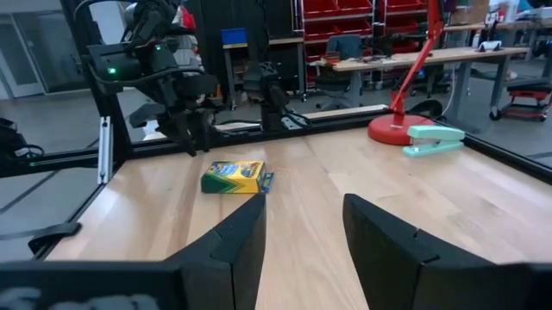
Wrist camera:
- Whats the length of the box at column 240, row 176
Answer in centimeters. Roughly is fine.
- 12 cm
